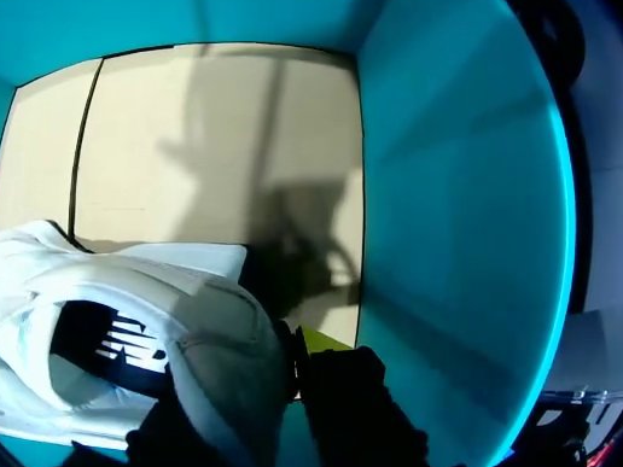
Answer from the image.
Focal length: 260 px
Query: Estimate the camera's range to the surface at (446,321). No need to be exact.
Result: Approximately 9 cm.
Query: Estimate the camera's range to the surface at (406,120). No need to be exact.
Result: Approximately 12 cm.
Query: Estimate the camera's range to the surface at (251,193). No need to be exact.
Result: Approximately 15 cm.
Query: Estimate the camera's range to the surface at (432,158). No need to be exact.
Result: Approximately 10 cm.
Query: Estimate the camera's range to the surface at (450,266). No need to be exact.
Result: Approximately 9 cm.
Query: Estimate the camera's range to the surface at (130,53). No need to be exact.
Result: Approximately 13 cm.
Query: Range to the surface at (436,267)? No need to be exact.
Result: It's 10 cm away.
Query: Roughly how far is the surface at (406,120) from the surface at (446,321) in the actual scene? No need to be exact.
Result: Estimated: 10 cm.
